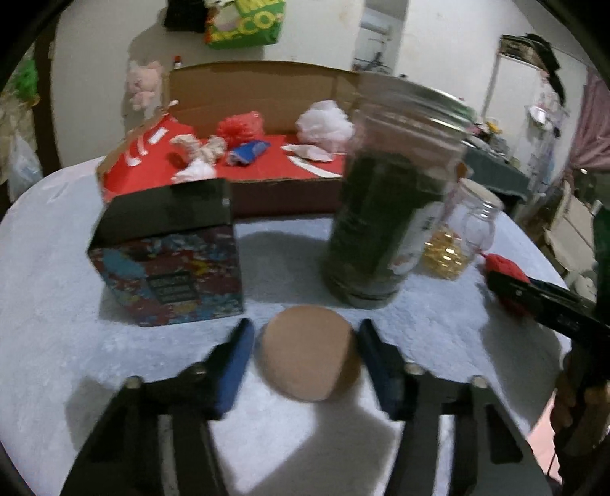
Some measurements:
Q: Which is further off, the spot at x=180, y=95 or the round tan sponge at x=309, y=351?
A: The spot at x=180, y=95 lies farther out.
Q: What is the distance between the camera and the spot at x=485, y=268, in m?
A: 0.193 meters, roughly.
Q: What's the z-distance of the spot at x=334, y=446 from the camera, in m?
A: The spot at x=334, y=446 sits about 0.084 meters away.
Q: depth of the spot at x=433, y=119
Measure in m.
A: Roughly 0.064 meters from the viewpoint.
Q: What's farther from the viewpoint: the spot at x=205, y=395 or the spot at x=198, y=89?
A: The farther one is the spot at x=198, y=89.
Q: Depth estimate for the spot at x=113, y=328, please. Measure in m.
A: It's about 0.102 meters away.
